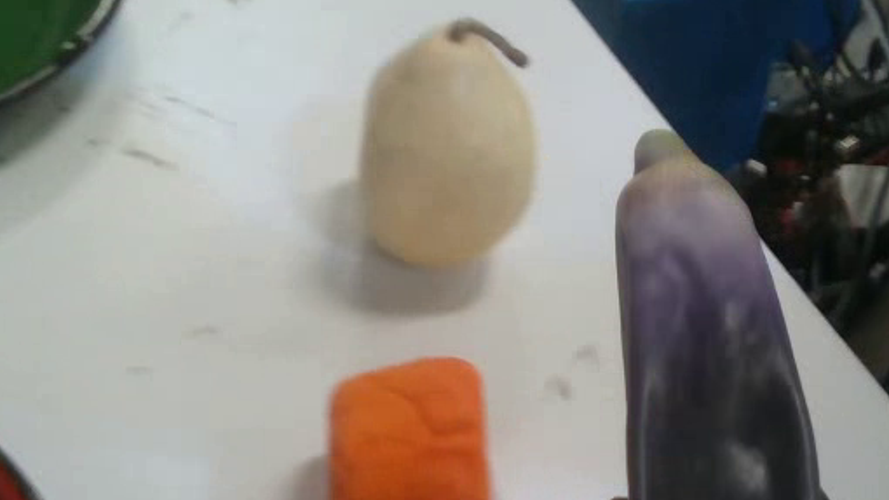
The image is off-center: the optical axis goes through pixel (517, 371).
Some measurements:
What is the camera-relative position of the pear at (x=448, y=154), in cm, with the axes x right, y down, z forward? (-2.3, -7.3, 35.2)
Give three numbers, x, y, z, in cm: the position of the eggplant relative to the camera, with axes x right, y down, z forward. (3.1, 1.4, 16.0)
